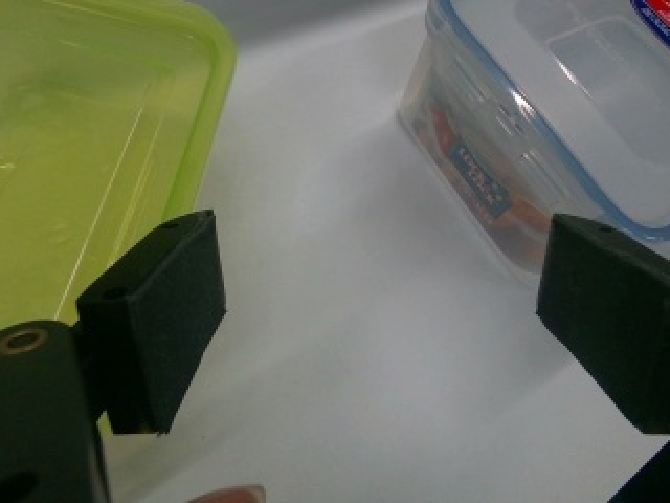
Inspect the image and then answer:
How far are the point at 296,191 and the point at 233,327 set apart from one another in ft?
0.208

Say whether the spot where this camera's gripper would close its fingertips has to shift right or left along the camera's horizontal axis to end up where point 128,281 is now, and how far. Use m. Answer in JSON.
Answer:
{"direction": "left", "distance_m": 0.043}

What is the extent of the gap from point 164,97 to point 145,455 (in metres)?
0.145

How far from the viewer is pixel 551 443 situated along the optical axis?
6.78 inches

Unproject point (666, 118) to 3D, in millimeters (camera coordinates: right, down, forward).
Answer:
(115, -46, 152)

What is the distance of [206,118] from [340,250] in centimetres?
7.2

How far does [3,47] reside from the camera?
197 mm

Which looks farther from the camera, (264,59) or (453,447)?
(264,59)

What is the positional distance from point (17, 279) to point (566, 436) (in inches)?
8.36

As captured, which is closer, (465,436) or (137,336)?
(137,336)

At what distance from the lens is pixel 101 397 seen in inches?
2.99

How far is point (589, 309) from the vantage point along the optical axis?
0.088 metres

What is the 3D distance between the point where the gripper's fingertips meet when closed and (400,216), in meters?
0.095

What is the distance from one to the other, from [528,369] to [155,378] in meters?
0.154

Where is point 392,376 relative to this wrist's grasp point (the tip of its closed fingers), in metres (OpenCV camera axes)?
(0.013, 0.052, 0.065)

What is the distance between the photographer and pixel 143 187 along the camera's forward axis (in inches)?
7.26

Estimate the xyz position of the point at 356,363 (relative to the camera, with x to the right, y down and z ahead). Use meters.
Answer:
(0.009, 0.042, 0.172)

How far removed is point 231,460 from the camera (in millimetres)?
152

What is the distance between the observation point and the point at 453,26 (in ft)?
0.511

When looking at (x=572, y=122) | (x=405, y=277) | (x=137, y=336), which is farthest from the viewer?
(x=405, y=277)

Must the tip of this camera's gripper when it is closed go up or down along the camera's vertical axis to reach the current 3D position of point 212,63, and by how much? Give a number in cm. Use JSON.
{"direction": "up", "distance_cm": 6.4}

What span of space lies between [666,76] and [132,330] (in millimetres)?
190

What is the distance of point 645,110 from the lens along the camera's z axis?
152mm

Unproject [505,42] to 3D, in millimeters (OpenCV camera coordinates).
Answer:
(59, -72, 154)

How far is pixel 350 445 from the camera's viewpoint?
0.160m

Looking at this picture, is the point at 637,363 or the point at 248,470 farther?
the point at 248,470

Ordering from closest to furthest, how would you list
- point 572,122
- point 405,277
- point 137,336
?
point 137,336
point 572,122
point 405,277
